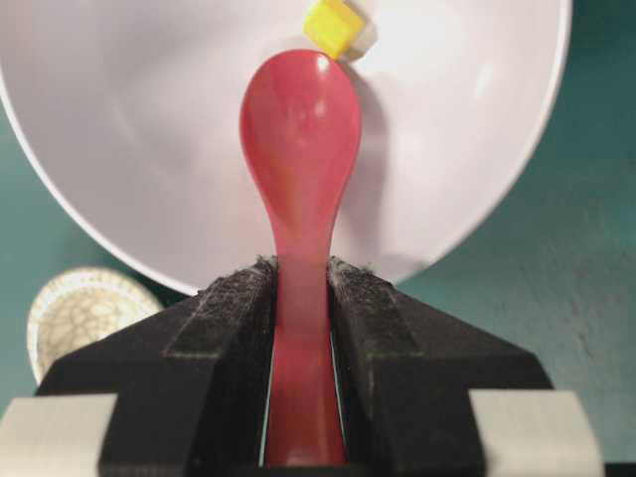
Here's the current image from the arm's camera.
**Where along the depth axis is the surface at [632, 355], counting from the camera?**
237 mm, roughly.

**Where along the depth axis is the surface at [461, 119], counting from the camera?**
188 mm, roughly.

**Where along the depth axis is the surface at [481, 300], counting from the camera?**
241 mm, roughly.

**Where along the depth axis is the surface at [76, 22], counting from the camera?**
193 mm, roughly.

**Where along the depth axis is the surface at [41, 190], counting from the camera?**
261 mm, roughly.

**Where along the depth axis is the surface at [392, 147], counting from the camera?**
209 mm, roughly.

